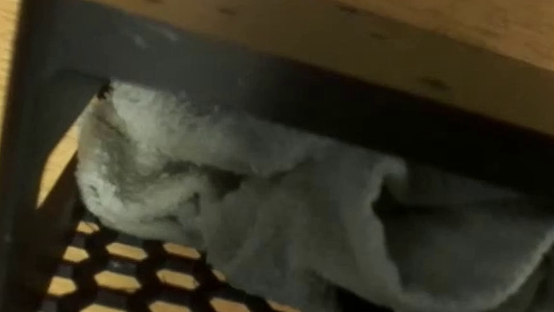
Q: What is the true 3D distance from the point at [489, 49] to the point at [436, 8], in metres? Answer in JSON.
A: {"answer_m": 0.024}
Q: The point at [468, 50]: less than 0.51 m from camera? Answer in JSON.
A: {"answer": true}
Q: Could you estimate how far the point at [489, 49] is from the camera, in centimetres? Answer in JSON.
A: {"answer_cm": 25.2}
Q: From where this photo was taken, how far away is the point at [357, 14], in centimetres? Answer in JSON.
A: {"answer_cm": 22.4}
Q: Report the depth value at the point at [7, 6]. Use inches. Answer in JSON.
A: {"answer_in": 9.3}
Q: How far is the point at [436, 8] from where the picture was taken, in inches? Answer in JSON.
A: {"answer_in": 9.8}
